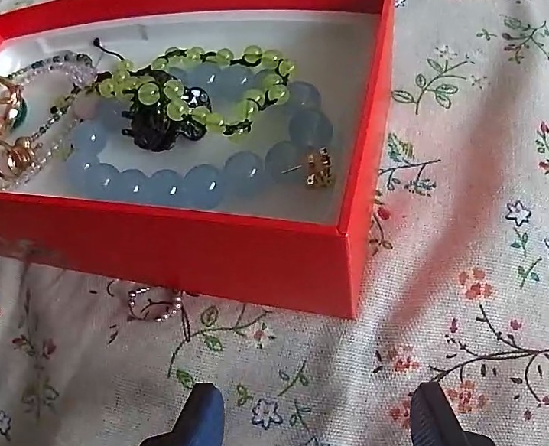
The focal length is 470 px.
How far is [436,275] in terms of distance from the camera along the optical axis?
5.67 inches

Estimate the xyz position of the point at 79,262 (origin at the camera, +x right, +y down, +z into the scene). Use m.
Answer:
(-0.068, 0.012, 0.155)

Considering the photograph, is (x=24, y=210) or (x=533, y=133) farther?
(x=533, y=133)

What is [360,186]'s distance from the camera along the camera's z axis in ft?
0.344

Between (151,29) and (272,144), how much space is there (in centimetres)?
8.0

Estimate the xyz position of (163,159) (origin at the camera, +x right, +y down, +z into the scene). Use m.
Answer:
(-0.032, -0.019, 0.134)

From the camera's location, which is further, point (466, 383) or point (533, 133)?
point (533, 133)

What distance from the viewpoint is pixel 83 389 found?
0.142m

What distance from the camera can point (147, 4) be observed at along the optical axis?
0.161 meters

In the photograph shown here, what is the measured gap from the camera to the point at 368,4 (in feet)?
0.458

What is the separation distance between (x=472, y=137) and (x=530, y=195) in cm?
3.4

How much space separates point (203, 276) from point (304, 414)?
0.051 meters

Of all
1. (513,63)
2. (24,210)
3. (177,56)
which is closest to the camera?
(24,210)

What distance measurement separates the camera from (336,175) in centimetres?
11.6

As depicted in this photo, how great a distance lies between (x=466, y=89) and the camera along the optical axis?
0.597ft

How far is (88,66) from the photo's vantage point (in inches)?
6.60

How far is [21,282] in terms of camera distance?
173mm

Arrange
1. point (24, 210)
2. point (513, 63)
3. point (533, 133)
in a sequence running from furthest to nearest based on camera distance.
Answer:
1. point (513, 63)
2. point (533, 133)
3. point (24, 210)

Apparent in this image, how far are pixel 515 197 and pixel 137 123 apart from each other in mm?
128

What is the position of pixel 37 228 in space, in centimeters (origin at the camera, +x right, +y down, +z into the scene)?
(-7.4, 0.0, 13.3)

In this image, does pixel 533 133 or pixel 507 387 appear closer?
pixel 507 387

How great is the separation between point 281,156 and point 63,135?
0.083m
